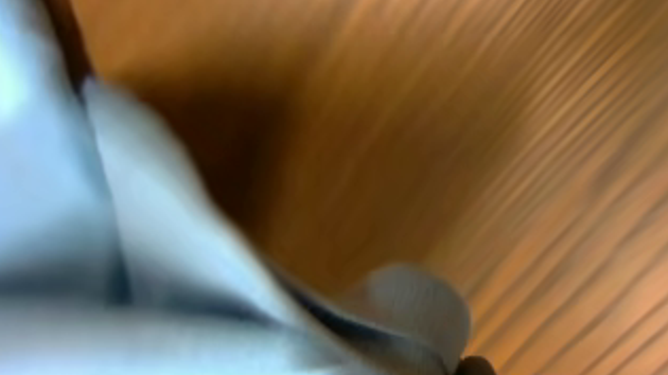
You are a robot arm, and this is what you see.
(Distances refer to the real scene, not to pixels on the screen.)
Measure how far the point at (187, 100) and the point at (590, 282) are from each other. The distance is about 142 mm.
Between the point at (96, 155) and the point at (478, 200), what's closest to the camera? The point at (478, 200) is closest.
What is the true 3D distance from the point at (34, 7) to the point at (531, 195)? Close to 169 mm.
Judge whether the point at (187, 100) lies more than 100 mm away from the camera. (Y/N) Y
